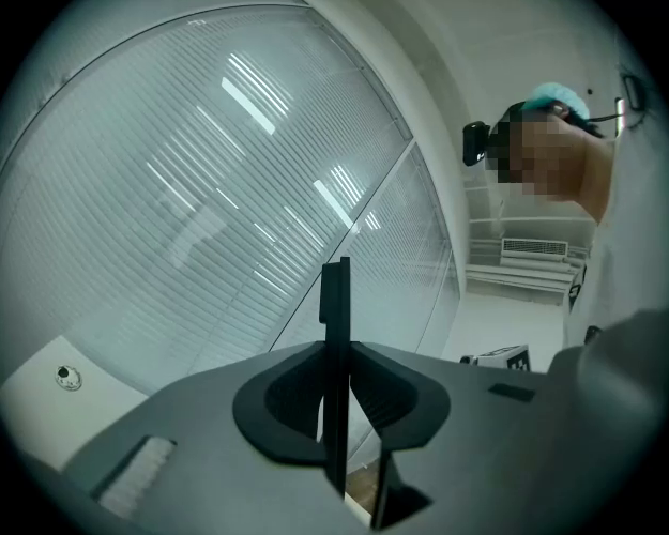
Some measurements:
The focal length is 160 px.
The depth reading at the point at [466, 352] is 1636 mm.
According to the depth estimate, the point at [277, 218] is 437 mm from the camera.
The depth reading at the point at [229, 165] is 331 mm.
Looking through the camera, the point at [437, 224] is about 1174 mm away.
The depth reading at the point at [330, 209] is 540 mm.
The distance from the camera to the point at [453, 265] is 1541 mm.
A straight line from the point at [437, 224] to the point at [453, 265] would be 677 mm long.
